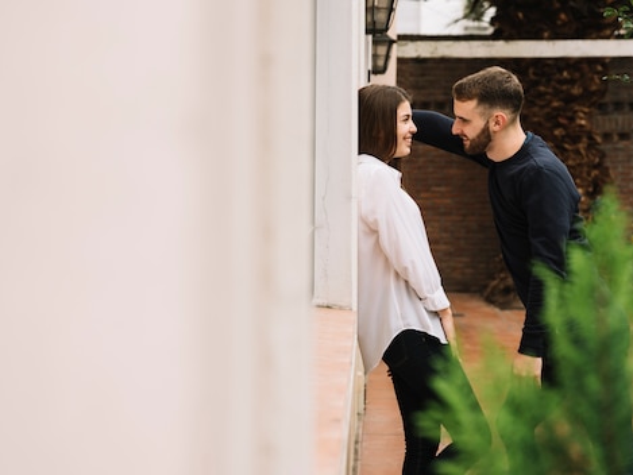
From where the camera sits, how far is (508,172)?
329cm

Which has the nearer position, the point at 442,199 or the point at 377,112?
the point at 377,112

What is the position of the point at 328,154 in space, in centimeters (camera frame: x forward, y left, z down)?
(353, -4, -30)

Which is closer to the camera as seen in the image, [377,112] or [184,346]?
[184,346]

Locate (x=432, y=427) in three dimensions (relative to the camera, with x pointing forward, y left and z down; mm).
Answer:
(819, -98, 160)

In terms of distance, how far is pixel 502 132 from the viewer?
3.36 metres

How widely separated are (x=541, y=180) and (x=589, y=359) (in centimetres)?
245

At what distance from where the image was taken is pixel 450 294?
39.2 ft

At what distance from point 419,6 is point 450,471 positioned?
16.3 m

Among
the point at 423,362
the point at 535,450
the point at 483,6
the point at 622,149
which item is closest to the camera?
the point at 535,450

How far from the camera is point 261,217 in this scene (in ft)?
1.89

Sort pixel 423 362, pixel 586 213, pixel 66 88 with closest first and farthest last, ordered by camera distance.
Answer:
pixel 66 88 < pixel 423 362 < pixel 586 213

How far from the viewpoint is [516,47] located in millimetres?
9704

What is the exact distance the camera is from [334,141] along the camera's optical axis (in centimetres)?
355

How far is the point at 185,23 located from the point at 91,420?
166 millimetres

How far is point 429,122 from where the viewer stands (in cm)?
396

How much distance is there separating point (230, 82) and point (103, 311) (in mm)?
140

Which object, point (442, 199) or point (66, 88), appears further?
point (442, 199)

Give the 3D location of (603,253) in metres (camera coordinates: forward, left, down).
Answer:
(0.85, -0.25, 0.01)

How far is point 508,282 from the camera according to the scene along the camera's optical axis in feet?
35.1

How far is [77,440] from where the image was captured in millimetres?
388

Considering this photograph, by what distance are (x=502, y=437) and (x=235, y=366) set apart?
33 centimetres

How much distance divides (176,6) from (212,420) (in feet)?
0.63
